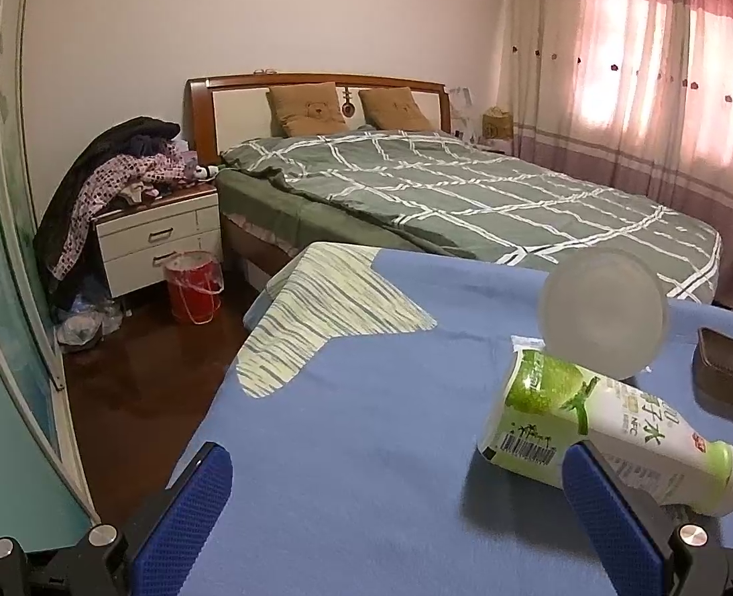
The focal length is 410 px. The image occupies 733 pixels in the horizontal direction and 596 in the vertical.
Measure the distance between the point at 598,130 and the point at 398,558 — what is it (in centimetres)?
337.0

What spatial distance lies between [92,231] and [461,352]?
1774 millimetres

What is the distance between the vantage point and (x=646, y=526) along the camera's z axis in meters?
0.059

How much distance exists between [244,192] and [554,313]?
5.263 feet

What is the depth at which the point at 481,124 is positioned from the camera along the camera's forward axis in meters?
3.388

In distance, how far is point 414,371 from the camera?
10.29 inches

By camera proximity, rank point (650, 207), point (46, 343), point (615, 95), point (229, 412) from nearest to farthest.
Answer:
point (229, 412)
point (46, 343)
point (650, 207)
point (615, 95)

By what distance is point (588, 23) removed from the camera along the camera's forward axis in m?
2.373

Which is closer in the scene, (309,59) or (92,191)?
(92,191)

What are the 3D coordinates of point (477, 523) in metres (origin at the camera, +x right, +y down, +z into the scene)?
(0.050, 0.102, 0.163)

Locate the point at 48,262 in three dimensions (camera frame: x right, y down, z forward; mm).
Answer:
(-1424, -195, 1438)

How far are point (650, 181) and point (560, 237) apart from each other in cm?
210.7

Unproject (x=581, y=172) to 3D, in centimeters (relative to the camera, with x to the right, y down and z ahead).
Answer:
(167.1, -103.1, 283.6)

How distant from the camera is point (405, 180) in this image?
1.650m

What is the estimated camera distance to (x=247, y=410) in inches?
8.90

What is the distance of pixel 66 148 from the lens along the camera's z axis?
154.5 centimetres

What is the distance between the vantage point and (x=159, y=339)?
1.619 m

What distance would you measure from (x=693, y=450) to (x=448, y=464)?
12.7 cm

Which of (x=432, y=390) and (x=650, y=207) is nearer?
(x=432, y=390)

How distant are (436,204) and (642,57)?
2.476m

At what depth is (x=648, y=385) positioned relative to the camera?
249 mm

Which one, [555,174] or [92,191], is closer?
[92,191]

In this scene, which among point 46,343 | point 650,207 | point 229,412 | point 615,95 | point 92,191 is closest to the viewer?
point 229,412
